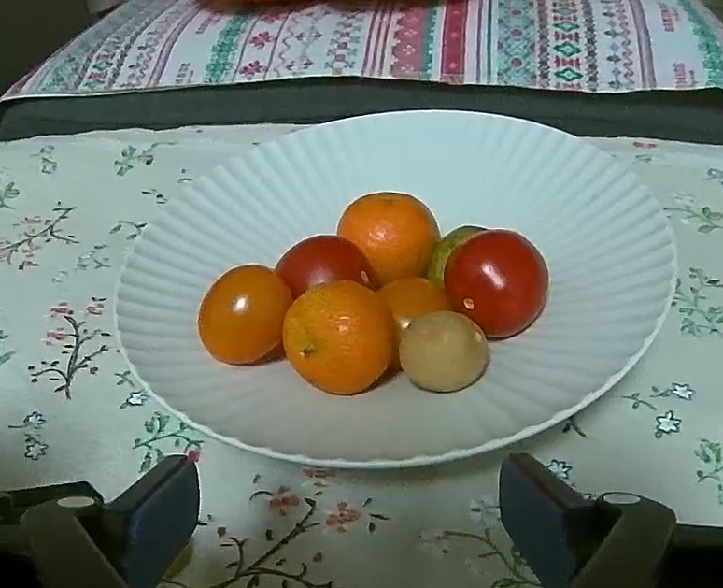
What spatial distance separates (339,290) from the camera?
22.0 cm

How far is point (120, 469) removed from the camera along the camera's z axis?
0.235m

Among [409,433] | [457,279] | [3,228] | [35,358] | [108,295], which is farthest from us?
[3,228]

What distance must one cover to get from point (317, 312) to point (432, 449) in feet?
0.193

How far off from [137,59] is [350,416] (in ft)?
1.088

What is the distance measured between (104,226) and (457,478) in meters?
0.245

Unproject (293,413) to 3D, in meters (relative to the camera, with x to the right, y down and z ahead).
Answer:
(-0.021, 0.038, 0.218)

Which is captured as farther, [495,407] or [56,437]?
[56,437]

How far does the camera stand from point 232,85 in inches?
16.53

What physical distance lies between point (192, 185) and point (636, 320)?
0.199 m

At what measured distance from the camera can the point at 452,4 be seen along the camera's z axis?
1.368ft

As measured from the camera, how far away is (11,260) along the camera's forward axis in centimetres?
34.6

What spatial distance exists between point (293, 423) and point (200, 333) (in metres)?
0.051

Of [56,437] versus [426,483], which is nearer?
[426,483]

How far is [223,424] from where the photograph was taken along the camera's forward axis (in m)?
0.199

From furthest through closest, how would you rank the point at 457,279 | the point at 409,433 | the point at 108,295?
the point at 108,295 > the point at 457,279 > the point at 409,433

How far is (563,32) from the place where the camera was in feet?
1.262

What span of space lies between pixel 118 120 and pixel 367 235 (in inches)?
9.90

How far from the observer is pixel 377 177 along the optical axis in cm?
32.6

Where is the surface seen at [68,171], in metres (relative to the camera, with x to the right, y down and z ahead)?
(-0.178, -0.075, 0.394)

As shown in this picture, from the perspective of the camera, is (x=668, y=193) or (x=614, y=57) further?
(x=614, y=57)

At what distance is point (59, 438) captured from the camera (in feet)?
0.810

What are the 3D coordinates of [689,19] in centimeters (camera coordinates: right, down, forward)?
(21.1, -17.6, 38.6)
